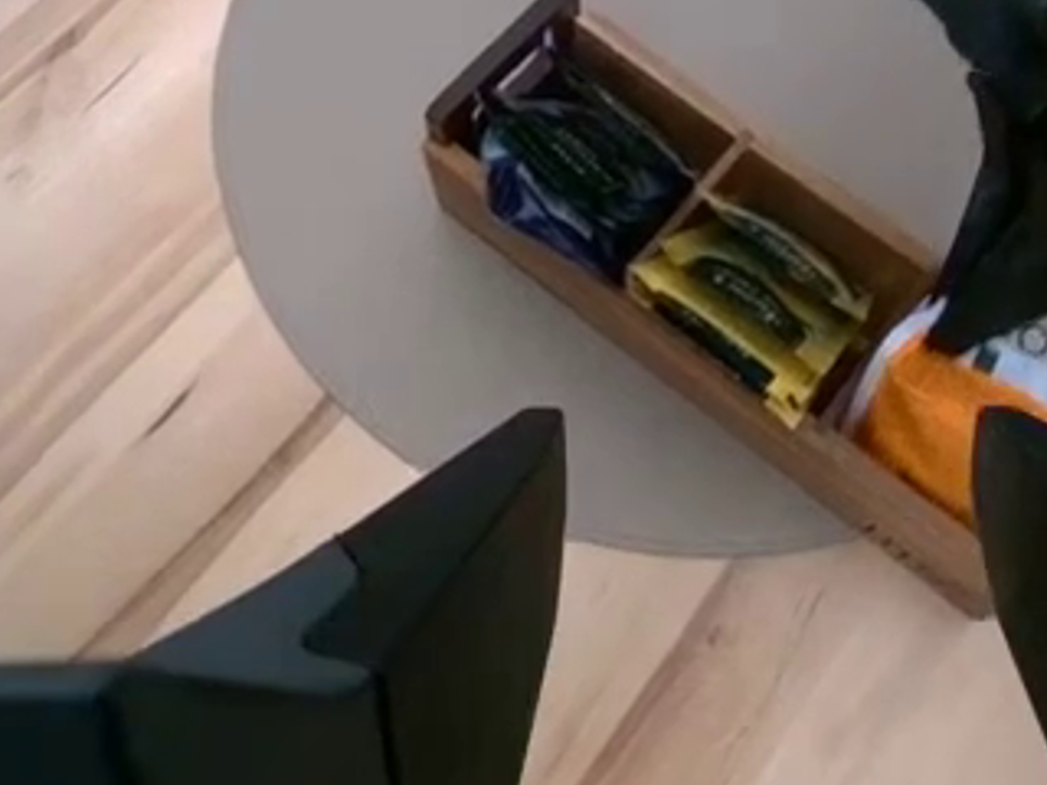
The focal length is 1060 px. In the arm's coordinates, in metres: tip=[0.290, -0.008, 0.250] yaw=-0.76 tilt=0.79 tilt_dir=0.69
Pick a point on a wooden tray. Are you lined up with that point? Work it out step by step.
Wooden tray: pixel (741, 168)
Going straight down, the gripper lands at: (613, 671)
Error right in the image ~ 0.035 m
Error up in the image ~ 0.159 m
Image right, in the arm's axes = (cos(yaw), sin(yaw)) = (cos(-0.76), sin(-0.76)) = (0.725, -0.689)
Image up, in the arm's axes = (-sin(yaw), cos(yaw)) = (0.689, 0.725)
Move = error right * image right + error up * image up = 0.035 * (0.725, -0.689) + 0.159 * (0.689, 0.725) = (0.135, 0.091) m
Target = tip + move = (0.290, -0.008) + (0.135, 0.091) = (0.425, 0.083) m
Distance to move = sqrt(0.135**2 + 0.091**2) = 0.163 m
Lined up (within 0.02 m)? 0.163 >= 0.02, so no
